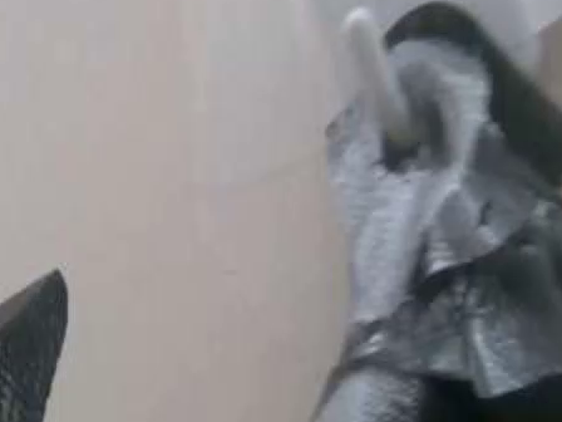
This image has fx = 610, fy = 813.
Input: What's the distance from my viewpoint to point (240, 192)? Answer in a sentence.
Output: From the viewpoint of this photo, point (240, 192) is 19.3 cm away.
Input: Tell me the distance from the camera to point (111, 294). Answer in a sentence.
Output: Measured from the camera, point (111, 294) is 22.9 cm away.
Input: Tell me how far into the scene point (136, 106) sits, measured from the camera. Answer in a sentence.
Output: By my estimate, point (136, 106) is 21.7 cm from the camera.
